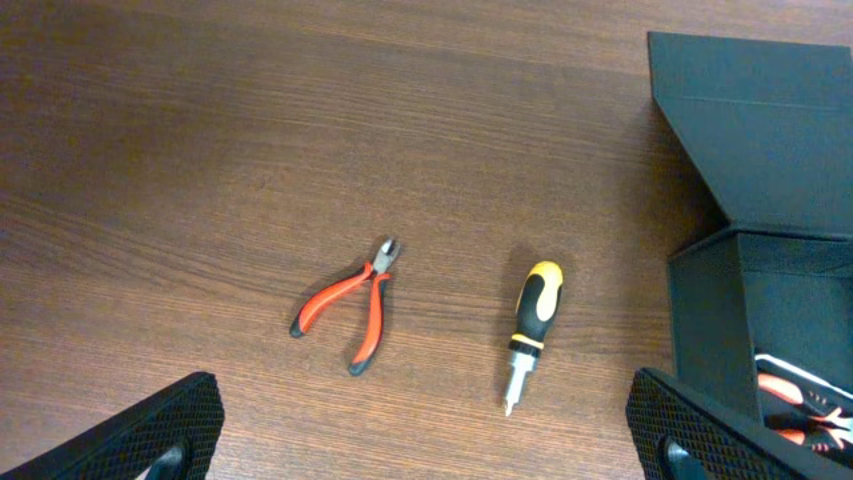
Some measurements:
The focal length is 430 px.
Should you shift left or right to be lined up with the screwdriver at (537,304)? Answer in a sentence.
The lateral correction needed for the screwdriver at (537,304) is to the right.
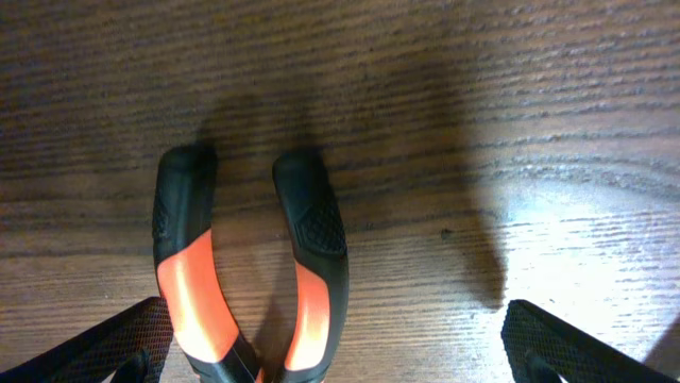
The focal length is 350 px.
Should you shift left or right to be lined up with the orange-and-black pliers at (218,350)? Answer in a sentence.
The lateral correction needed for the orange-and-black pliers at (218,350) is to the left.
